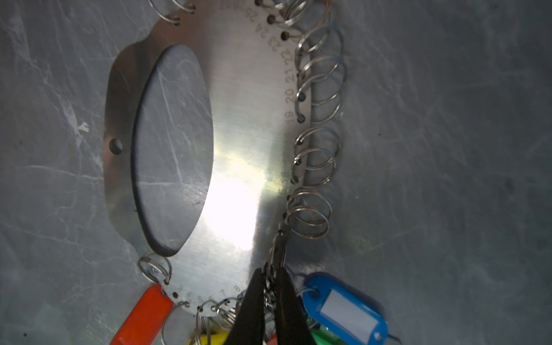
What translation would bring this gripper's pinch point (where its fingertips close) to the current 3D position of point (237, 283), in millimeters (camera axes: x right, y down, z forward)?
(-18, 16, 22)

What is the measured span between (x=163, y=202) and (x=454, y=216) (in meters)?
0.159

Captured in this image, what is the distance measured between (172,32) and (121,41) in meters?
0.032

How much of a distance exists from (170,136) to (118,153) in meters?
0.037

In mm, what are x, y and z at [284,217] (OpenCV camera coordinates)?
(8, 27, 107)

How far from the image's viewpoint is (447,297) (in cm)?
10.2

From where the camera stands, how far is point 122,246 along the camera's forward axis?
0.129 metres

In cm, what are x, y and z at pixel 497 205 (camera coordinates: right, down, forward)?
(10.9, 1.8, 9.2)

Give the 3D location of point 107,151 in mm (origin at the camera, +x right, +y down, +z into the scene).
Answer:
(-100, -9, 120)

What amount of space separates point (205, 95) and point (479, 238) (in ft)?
0.510

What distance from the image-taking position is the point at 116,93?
4.48 inches

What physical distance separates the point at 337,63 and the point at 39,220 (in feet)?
0.712

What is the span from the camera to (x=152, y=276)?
127 mm

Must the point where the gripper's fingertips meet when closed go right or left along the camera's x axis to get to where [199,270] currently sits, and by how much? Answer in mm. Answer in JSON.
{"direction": "left", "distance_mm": 42}

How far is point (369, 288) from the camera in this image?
107 millimetres

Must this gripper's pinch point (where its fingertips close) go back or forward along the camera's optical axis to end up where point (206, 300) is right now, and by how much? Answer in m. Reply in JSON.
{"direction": "forward", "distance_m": 0.028}

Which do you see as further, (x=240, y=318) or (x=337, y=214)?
(x=337, y=214)

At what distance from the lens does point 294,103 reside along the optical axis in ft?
0.319

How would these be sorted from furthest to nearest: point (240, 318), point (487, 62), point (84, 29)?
point (84, 29), point (487, 62), point (240, 318)

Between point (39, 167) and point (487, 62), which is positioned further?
point (39, 167)

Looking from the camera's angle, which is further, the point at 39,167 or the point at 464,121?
the point at 39,167

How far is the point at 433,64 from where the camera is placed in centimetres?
8.8

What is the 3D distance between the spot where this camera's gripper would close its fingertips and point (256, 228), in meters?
0.025

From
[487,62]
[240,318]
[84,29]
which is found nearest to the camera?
[240,318]

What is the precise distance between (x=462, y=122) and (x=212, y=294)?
159 mm

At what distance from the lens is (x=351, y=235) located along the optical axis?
10.5cm

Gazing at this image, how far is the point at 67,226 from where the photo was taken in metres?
0.134
